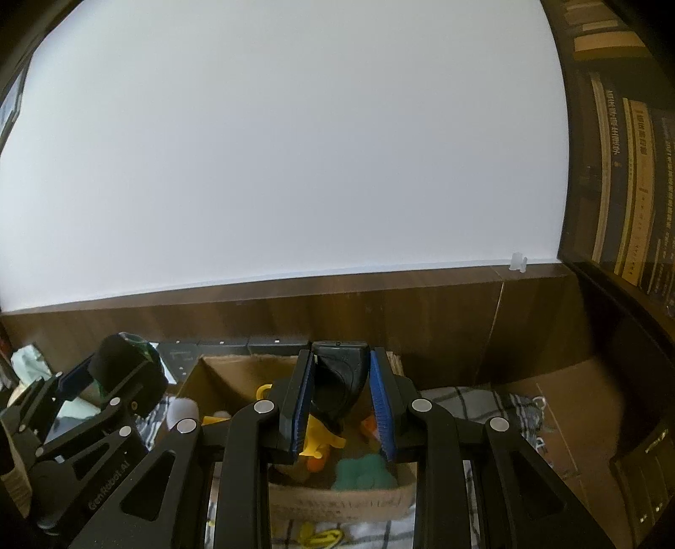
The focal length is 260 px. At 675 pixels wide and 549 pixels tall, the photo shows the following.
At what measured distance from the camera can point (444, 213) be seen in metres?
0.28

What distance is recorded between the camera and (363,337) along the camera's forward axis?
0.32 metres

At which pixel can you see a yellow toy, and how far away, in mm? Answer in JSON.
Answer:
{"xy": [317, 439], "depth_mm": 115}

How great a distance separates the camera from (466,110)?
0.721 feet

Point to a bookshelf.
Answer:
[625,169]

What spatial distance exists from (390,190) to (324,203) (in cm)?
7.6

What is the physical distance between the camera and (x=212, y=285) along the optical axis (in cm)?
33.2

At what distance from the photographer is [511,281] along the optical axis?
10.79 inches

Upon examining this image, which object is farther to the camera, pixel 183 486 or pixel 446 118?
pixel 446 118

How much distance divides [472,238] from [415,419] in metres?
0.29

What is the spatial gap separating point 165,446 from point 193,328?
1.039 ft

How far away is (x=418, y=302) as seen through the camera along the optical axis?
292mm

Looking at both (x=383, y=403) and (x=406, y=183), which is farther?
(x=406, y=183)

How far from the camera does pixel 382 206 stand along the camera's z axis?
0.931 ft

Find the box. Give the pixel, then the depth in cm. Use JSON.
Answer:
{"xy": [338, 503], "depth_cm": 15.0}

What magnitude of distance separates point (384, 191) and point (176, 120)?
0.28m

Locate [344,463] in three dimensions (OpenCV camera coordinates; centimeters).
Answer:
(0.5, 21.0, 26.6)

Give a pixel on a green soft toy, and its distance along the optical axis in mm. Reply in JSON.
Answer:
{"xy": [363, 469], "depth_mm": 253}

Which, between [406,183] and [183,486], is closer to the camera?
[183,486]

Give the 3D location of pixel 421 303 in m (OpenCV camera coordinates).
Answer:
(0.094, 0.015, 0.292)

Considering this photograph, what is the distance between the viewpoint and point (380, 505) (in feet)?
0.51
